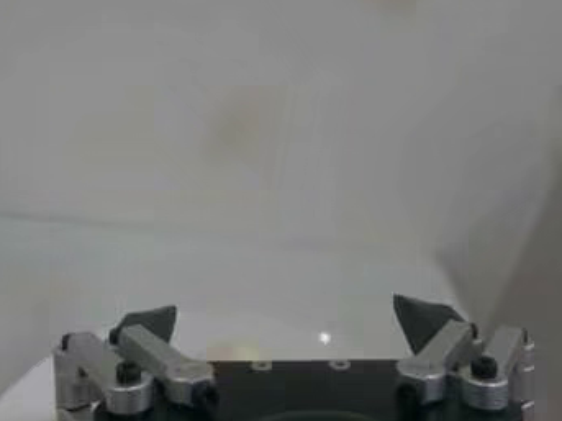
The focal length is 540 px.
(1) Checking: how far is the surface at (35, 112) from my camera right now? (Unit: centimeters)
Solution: That's 59.4 cm.
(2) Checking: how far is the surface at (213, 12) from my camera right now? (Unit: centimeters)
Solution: That's 55.4 cm.
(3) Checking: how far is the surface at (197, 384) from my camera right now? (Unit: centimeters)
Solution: That's 14.7 cm.
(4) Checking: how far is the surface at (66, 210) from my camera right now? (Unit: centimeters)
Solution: That's 63.9 cm.
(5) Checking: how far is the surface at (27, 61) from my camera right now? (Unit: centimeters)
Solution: That's 57.4 cm.
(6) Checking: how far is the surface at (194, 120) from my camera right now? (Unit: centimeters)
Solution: That's 59.8 cm.
